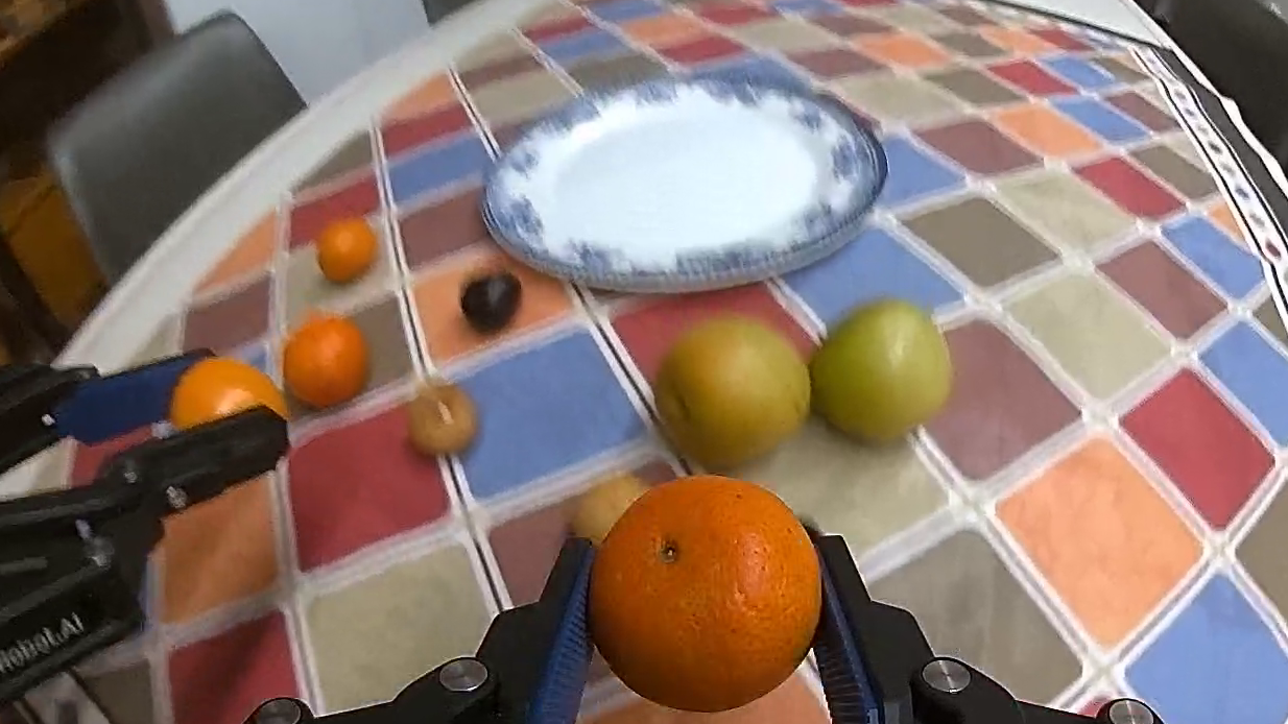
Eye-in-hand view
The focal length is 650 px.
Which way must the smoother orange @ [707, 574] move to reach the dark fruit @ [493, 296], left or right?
left
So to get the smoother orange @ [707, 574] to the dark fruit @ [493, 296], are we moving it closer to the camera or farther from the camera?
farther
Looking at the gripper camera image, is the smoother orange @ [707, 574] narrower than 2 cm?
Nope.
